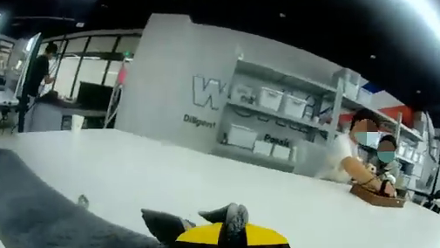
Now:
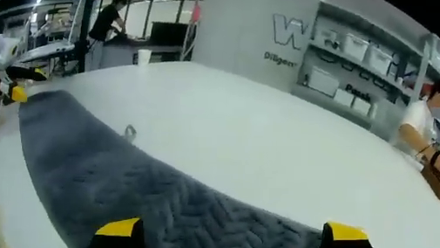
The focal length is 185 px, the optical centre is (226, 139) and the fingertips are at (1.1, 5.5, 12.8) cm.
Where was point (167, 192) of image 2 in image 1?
out of view
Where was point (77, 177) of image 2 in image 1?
[51, 242]
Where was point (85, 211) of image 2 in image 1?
out of view
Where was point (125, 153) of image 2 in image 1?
[85, 219]
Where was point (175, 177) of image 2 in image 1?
[136, 237]
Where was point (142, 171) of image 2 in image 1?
[107, 234]
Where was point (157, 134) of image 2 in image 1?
[107, 202]
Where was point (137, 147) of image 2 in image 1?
[94, 214]
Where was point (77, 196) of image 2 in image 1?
out of view
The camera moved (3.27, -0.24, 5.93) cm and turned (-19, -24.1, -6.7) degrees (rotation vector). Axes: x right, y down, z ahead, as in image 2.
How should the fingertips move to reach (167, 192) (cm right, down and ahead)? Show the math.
Same point in image 1: out of view, so can't triangulate
Depth ≈ 21.0 cm
Right of the camera ≈ -7.1 cm
Down from the camera ≈ 6.4 cm
From the fingertips = (right, down, depth) − fingertips = (-7.1, 6.4, 21.0) − (1.1, 5.5, 12.8) = (-8.2, 0.9, 8.2) cm
Would the fingertips close on that exact spot? no
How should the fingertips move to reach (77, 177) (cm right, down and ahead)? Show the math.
Same point in image 1: (51, 242)
Lens distortion: too large to triangulate
Depth ≈ 17.8 cm
Right of the camera ≈ -19.2 cm
Down from the camera ≈ 4.9 cm
From the fingertips = (right, down, depth) − fingertips = (-19.2, 4.9, 17.8) − (1.1, 5.5, 12.8) = (-20.3, -0.6, 5.0) cm
Would the fingertips close on that exact spot? no
